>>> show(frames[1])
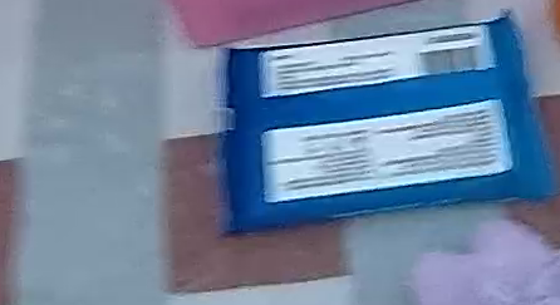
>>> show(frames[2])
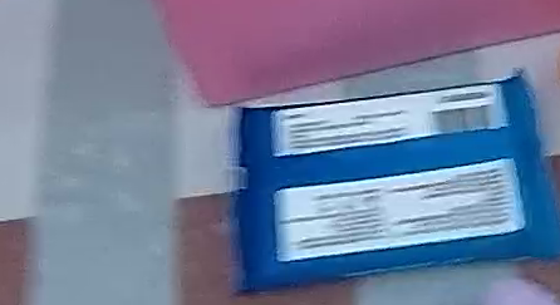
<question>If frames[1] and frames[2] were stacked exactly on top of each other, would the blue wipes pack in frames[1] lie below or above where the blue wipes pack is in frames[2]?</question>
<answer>Above</answer>
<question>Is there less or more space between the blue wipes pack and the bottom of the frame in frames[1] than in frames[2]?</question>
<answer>More</answer>
